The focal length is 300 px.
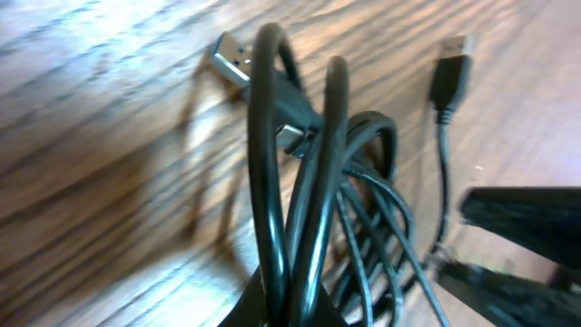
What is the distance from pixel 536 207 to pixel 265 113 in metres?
0.085

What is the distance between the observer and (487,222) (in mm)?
101

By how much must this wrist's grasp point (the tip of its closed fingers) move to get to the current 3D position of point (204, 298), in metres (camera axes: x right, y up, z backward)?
(-0.031, -0.016, -0.013)

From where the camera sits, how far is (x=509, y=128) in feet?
0.738

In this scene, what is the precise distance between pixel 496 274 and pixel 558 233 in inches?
1.26

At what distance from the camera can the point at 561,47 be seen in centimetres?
25.6

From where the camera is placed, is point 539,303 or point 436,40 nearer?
point 539,303

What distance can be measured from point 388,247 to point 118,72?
0.136 m

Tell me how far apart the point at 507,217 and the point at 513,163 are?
182mm

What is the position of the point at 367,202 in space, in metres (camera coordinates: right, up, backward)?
(0.037, -0.018, -0.143)

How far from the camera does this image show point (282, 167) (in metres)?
0.118

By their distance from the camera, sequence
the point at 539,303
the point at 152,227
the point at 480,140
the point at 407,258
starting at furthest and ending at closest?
the point at 480,140, the point at 407,258, the point at 152,227, the point at 539,303

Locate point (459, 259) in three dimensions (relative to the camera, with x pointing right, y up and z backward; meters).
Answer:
(0.123, -0.069, -0.213)

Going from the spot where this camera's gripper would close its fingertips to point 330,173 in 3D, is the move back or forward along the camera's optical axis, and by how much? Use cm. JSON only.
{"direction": "back", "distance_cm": 2.7}

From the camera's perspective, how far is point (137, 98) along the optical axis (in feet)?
0.286

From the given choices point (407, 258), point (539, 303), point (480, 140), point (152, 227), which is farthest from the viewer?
point (480, 140)

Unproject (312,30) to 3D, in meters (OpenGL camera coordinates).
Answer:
(0.008, 0.053, -0.117)

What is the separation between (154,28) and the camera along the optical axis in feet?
0.285

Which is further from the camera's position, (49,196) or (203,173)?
(203,173)

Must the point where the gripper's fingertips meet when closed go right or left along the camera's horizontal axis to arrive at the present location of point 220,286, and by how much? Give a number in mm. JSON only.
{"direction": "left", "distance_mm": 26}

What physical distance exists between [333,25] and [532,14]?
19.6 cm

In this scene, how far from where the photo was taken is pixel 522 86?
0.226 m

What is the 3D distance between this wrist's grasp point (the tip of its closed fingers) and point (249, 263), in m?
0.027

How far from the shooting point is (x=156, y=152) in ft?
0.302

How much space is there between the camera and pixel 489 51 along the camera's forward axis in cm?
19.2

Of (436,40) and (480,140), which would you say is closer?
(436,40)

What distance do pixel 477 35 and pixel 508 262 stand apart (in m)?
0.204
